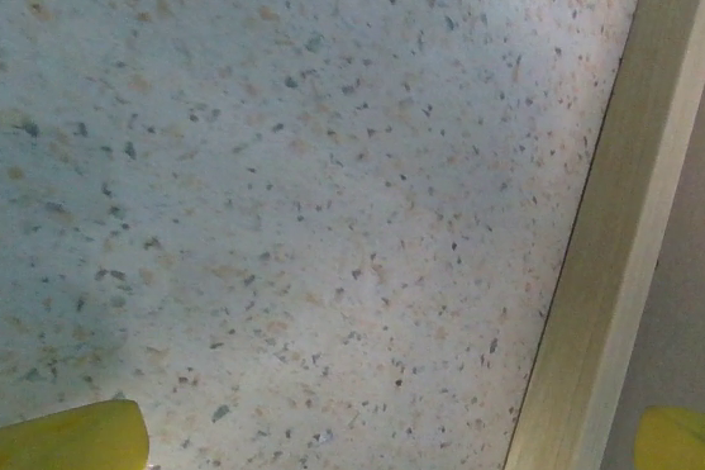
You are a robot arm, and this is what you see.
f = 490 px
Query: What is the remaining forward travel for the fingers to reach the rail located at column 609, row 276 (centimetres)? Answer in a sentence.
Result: The remaining forward travel before the fingers are even with the rail located at column 609, row 276 is 8.5 cm.
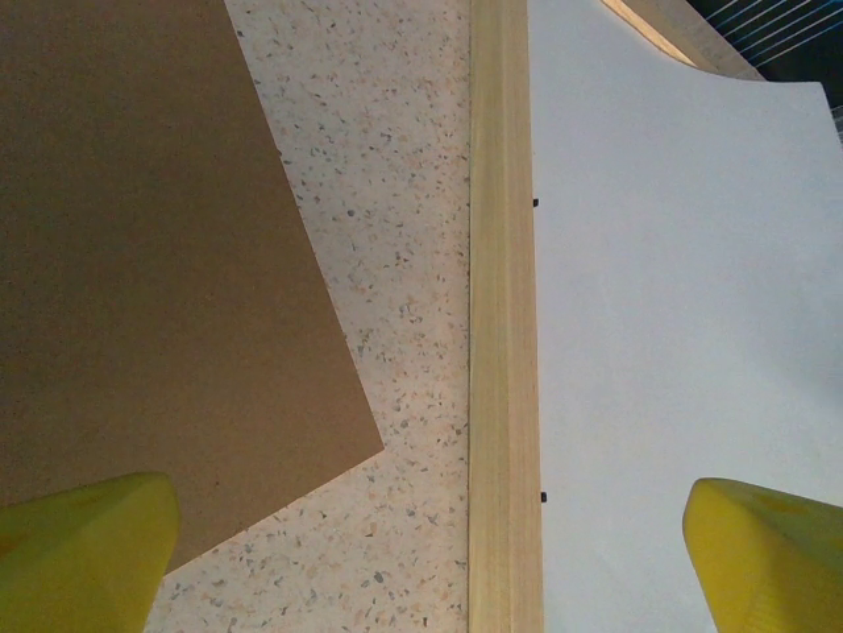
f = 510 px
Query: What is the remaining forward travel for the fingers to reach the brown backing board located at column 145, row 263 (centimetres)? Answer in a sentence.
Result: The remaining forward travel before the fingers are even with the brown backing board located at column 145, row 263 is 8.3 cm.
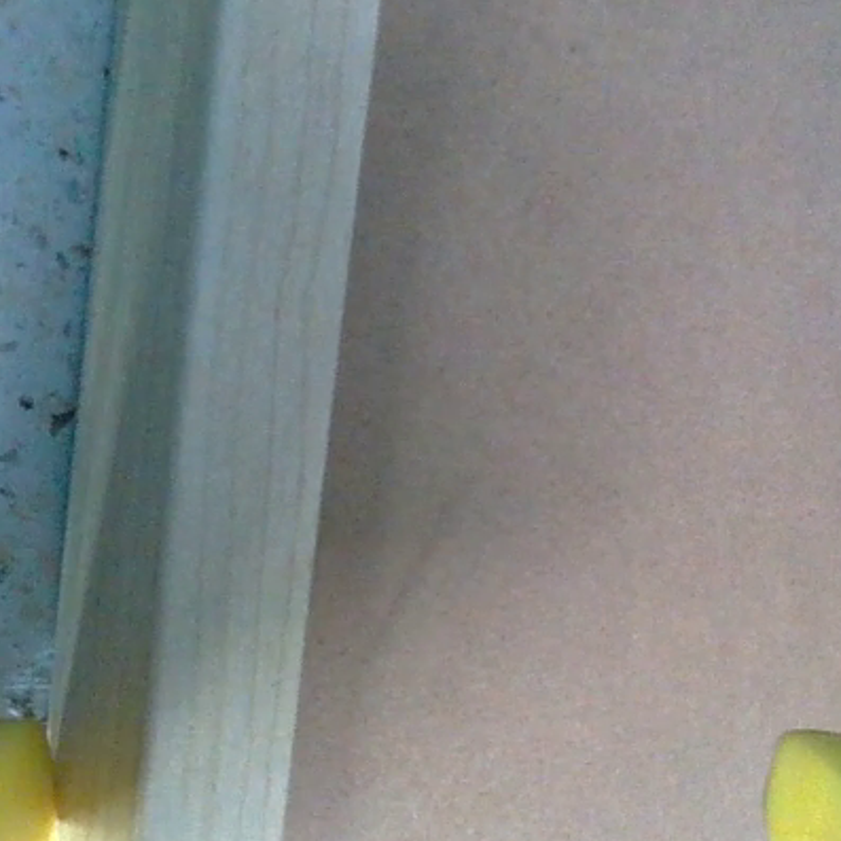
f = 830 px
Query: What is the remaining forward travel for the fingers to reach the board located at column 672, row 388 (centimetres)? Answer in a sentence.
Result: The remaining forward travel before the fingers are even with the board located at column 672, row 388 is 7.3 cm.
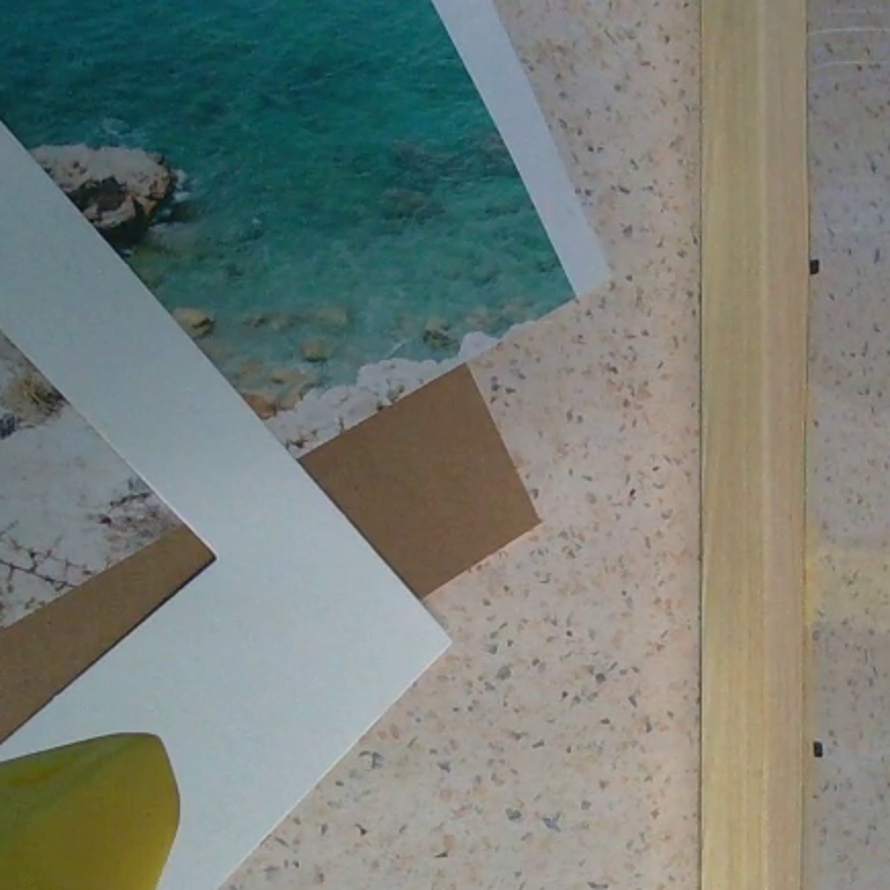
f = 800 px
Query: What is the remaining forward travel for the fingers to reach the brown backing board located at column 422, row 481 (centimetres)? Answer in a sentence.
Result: The remaining forward travel before the fingers are even with the brown backing board located at column 422, row 481 is 9.9 cm.
